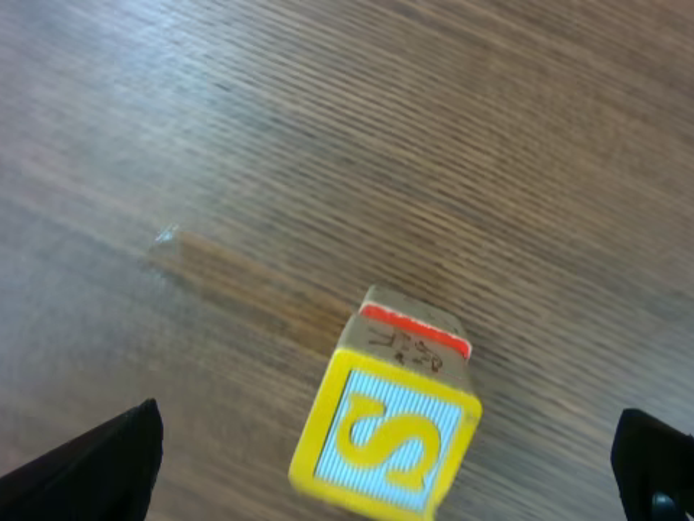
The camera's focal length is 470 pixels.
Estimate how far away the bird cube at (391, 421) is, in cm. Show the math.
Real size ≈ 2.9 cm
Opposite edges: (319, 394), (464, 450)
Size in the image = √((464 - 319)² + (450 - 394)²) = 155 px
Distance = focal length · real size / size in the image = 470 · 2.9 / 155 = 8.8 cm
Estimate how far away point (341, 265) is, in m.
0.146
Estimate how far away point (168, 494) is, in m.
0.155
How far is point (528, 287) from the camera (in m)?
0.145
